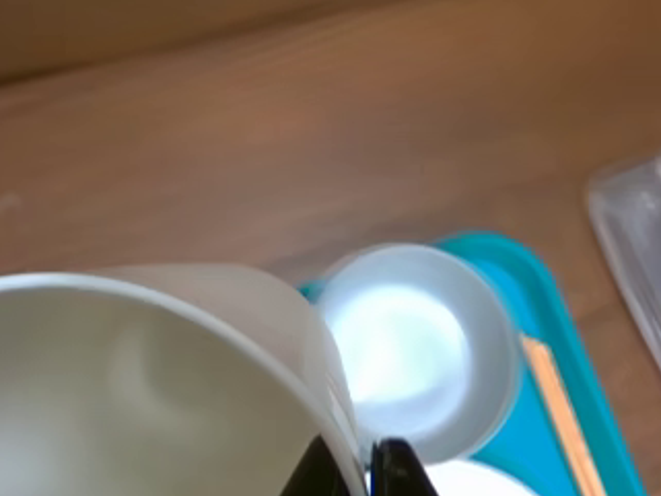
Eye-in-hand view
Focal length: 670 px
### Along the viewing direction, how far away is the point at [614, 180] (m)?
0.451 m

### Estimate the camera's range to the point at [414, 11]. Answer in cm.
48.2 cm

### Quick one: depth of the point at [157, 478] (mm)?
139 mm

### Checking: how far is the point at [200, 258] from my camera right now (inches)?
16.4 in

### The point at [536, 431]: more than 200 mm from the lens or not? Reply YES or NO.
YES

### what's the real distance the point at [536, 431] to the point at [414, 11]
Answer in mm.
302 mm

